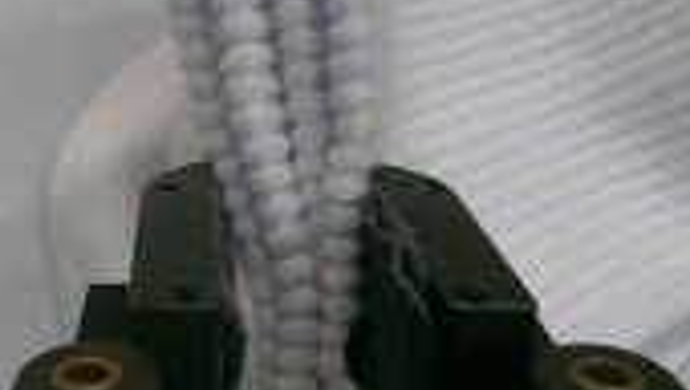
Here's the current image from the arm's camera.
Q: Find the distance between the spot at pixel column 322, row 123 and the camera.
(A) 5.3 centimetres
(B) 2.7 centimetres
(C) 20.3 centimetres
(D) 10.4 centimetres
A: D
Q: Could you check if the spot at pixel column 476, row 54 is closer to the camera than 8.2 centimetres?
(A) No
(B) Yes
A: A
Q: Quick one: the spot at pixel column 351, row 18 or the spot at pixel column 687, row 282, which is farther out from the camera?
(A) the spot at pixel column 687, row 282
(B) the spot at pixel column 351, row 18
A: A
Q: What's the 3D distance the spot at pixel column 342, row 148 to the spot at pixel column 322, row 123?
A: 0.4 centimetres
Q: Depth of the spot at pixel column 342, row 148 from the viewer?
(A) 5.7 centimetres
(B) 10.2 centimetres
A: B
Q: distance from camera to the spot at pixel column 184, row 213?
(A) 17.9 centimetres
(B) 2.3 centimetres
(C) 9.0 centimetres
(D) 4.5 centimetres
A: C
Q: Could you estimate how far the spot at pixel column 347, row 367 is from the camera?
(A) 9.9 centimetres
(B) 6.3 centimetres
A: A
